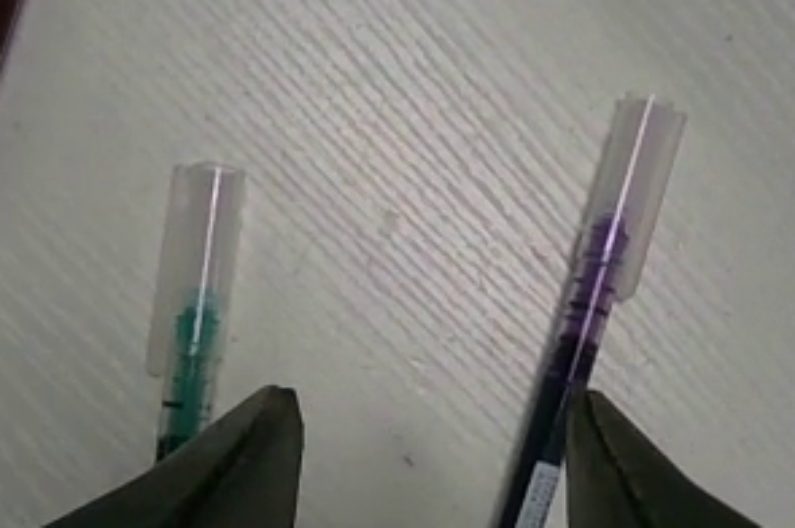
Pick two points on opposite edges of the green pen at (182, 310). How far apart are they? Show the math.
Real size ≈ 1.4 cm
Opposite edges: (156, 307), (225, 317)
Size in pixels = sqrt((225 - 156)^2 + (317 - 307)^2) = 70 px
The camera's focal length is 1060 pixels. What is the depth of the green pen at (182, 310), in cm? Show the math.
Distance from the camera = focal length * real size / size in pixels = 1060 * 1.4 / 70 = 21.2 cm
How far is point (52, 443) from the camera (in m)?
0.215
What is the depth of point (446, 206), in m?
0.230
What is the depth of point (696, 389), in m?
0.234
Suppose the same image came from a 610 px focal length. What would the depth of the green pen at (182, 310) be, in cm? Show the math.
Distance from the camera = focal length * real size / size in pixels = 610 * 1.4 / 70 = 12.2 cm
